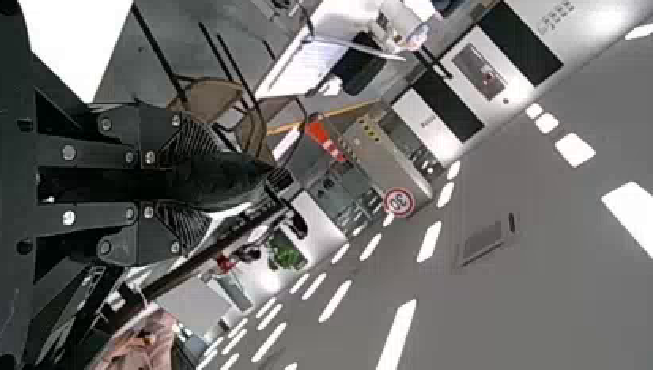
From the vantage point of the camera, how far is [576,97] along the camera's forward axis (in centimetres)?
602.4

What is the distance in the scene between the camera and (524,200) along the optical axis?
13.571 ft

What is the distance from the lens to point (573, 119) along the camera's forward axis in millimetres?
5199

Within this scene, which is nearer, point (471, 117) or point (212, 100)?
point (212, 100)

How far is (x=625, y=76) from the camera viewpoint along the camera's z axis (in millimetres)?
5071

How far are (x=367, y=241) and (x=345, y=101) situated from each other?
4433 mm

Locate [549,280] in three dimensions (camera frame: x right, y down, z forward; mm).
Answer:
(1715, 737, 2619)

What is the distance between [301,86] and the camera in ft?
4.46

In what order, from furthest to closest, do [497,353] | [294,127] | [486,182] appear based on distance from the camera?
[486,182] → [294,127] → [497,353]

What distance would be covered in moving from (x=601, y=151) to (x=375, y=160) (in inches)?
178.64

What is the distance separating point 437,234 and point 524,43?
5.59 metres

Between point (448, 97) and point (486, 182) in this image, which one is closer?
point (486, 182)

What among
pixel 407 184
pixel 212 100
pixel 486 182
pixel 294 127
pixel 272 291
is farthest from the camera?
pixel 272 291

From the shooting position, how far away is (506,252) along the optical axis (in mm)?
3434

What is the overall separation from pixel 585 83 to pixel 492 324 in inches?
231.53

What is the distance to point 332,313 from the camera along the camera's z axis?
6056 mm

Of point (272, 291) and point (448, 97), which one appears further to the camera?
point (272, 291)

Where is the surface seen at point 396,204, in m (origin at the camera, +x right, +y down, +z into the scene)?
(1.068, 0.304, 5.272)

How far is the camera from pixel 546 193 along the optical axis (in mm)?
3855

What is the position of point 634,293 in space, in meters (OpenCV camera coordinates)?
(1.802, 0.634, 1.993)

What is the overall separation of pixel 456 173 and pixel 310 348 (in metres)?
5.12

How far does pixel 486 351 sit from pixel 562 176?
2481mm

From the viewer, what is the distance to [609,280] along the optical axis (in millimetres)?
2197
